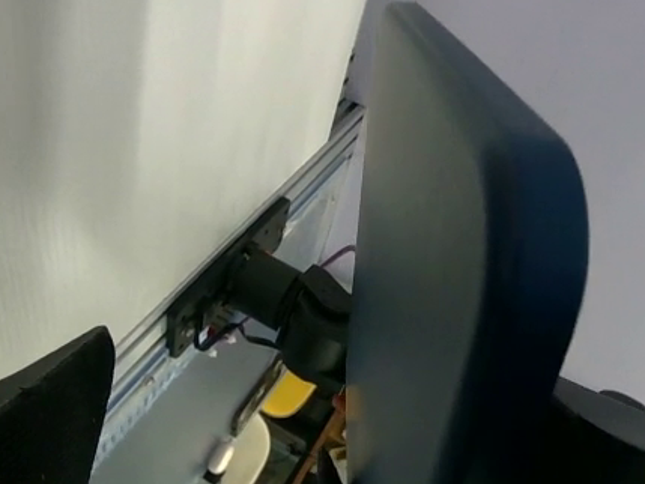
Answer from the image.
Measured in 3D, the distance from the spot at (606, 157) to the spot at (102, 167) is 0.562 m.
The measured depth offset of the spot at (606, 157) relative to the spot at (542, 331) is 0.593 m.
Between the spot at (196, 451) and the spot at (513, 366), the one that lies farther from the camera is the spot at (196, 451).
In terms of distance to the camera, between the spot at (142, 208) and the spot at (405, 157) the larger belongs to the spot at (142, 208).
